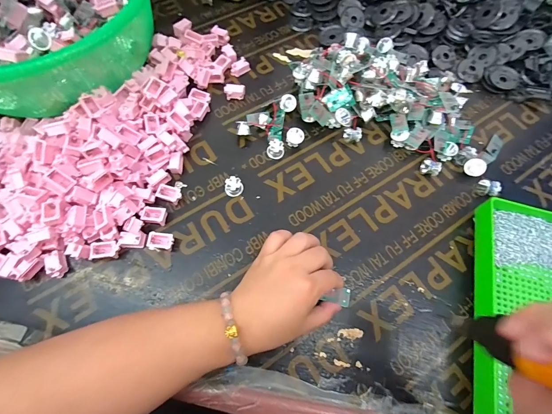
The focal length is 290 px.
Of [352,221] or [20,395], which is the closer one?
[20,395]

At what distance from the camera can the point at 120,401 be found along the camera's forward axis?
24.5 cm

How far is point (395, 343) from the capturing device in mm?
320

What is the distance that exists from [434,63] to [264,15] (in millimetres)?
300

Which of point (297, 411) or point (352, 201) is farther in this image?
point (352, 201)

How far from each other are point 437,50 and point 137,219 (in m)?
0.52

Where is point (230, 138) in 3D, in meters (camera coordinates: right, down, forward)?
(-0.066, -0.098, 0.413)

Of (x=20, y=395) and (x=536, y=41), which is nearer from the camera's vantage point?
(x=20, y=395)

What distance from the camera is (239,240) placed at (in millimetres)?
355

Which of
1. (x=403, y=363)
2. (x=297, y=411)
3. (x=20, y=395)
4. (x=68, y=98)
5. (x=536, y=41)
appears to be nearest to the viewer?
(x=20, y=395)

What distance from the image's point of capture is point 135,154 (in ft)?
1.19

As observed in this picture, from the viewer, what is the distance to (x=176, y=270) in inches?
13.38

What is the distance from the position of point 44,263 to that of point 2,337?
83 millimetres

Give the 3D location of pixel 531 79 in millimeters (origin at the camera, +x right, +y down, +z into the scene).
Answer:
(415, -206, 467)

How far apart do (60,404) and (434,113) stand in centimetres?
51.3

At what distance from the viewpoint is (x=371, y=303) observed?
1.096 feet

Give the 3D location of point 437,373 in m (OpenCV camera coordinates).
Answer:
(0.174, 0.179, 0.309)

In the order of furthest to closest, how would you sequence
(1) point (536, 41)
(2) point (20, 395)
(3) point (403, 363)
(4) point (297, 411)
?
1. (1) point (536, 41)
2. (3) point (403, 363)
3. (4) point (297, 411)
4. (2) point (20, 395)

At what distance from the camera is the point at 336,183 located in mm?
390

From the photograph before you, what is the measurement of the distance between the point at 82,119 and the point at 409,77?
0.44 metres

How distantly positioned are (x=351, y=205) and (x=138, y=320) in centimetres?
27.7

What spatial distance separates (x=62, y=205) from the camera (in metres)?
0.33

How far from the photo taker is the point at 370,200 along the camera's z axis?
1.257 feet
